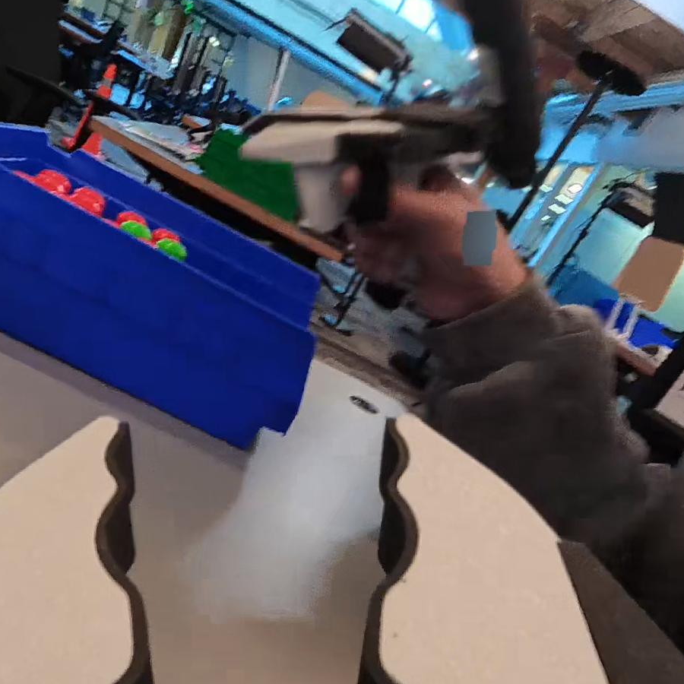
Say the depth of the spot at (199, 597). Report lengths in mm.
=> About 268 mm.
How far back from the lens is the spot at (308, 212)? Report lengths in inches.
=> About 15.8 in.
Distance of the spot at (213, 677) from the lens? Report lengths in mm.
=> About 228 mm.
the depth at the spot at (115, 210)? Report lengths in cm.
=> About 57.1 cm.
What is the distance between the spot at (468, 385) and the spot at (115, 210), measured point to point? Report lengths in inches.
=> About 14.2 in.
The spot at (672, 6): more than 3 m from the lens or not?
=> Yep.
